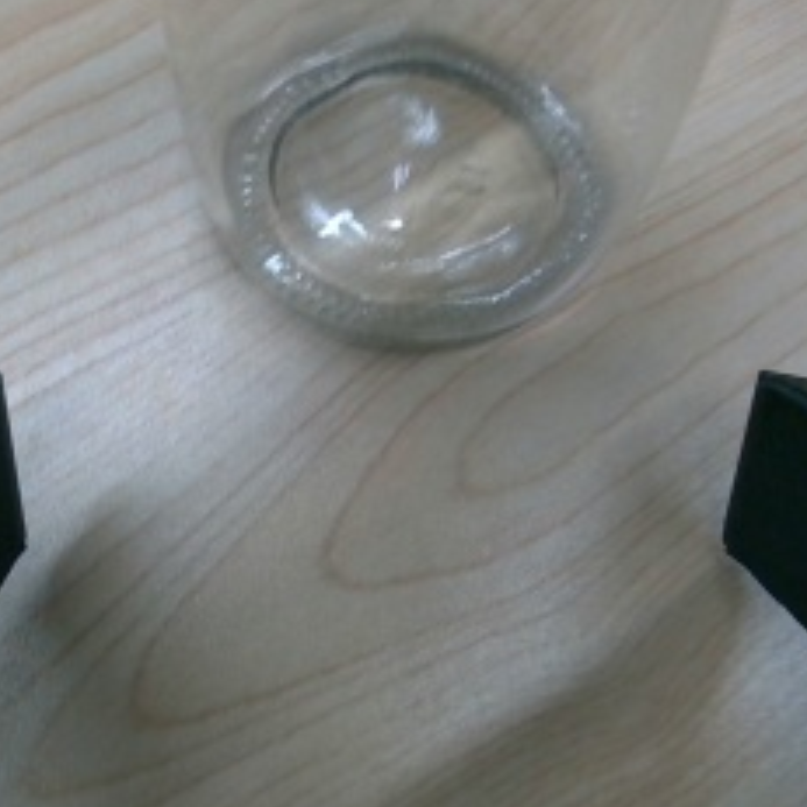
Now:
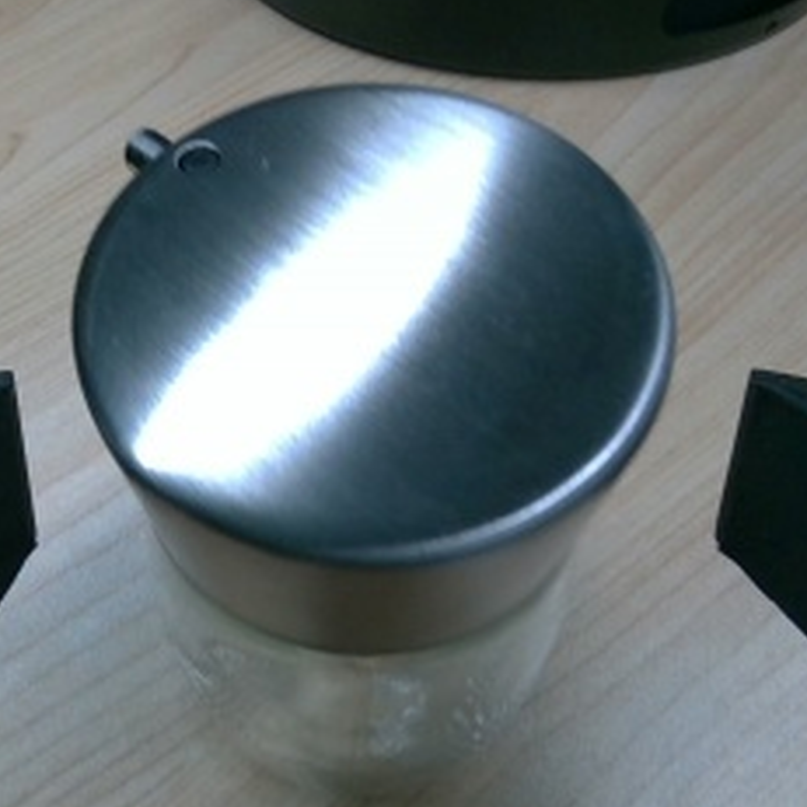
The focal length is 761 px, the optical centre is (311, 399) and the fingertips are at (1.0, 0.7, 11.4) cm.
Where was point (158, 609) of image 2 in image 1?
[182, 145]
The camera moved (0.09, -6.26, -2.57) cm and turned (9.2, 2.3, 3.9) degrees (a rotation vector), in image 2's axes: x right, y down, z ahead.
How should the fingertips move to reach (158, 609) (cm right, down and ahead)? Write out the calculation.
Match in image 1: (182, 145)
Lens distortion: small
With the camera's turn undone = (182, 145) rotated by (-9.2, -2.3, -3.9) degrees = (143, 283)
Disparity in y = 283 - 609 = -326 px
Pixels from centre = 283 - 399 = -116 px
Depth = (focal length × move down - pixels from centre × move ahead) / disparity = (761 × (-6.26) - (-116) × (-2.57)) / (-326) = (-4763.86 - 298.12) / (-326) = -5061.98 / (-326) = 15.5 cm
Right of the camera = (x - centre x) × depth / focal length = (158 - 311) × 15.5 / 761 = -3.1 cm
Down from the camera = (y - centre y) × depth / focal length = (609 - 399) × 15.5 / 761 = 4.3 cm
Offset = (right, down, depth) - fingertips = (-3.1, 4.3, 15.5) - (1.0, 0.7, 11.4) = (-4.1, 3.6, 4.1) cm
Between the fingers? no
